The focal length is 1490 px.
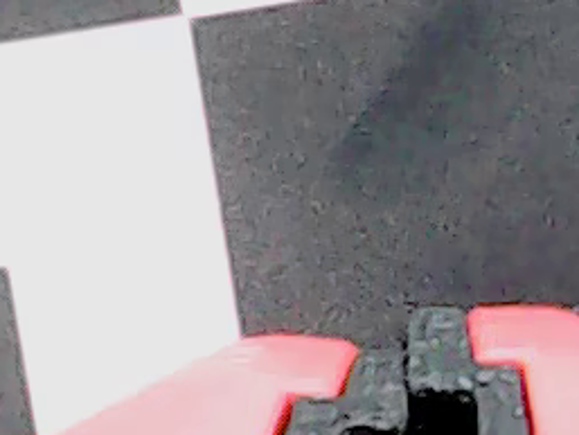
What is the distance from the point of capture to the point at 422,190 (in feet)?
0.295

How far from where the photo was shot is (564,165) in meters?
0.089

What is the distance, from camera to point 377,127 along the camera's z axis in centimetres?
9.0

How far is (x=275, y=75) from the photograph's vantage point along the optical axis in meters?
0.090

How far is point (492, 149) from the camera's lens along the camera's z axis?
0.294ft

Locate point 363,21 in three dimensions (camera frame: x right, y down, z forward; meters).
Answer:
(0.004, -0.012, 0.090)

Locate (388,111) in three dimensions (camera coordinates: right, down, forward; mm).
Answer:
(6, -6, 90)

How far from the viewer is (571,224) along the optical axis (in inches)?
3.51

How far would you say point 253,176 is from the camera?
9.0cm

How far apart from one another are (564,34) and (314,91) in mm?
15

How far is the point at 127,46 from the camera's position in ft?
0.299

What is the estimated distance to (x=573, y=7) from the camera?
0.289 ft

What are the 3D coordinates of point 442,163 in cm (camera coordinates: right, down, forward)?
(0.9, -0.3, 9.0)
